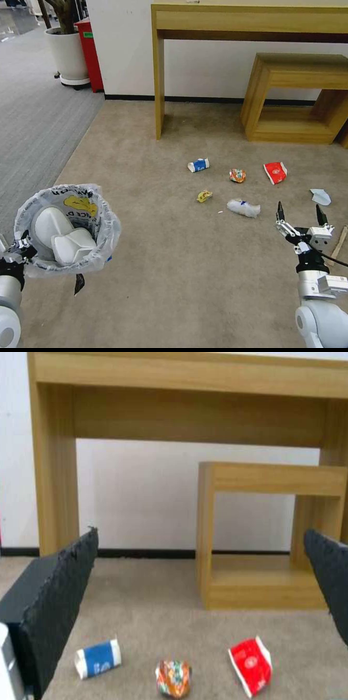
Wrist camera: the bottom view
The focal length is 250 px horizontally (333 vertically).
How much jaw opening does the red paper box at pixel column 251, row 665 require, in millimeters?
I'd put it at 102 mm.

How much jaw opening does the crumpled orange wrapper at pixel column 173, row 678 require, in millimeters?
I'd put it at 87 mm.

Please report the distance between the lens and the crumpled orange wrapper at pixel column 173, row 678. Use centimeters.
64.4 cm.

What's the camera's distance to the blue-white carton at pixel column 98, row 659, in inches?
Its depth is about 27.7 in.

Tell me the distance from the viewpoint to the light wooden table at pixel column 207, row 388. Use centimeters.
Depth: 88.6 cm.

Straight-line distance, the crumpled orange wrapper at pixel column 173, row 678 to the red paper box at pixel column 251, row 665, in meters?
Around 0.222 m.

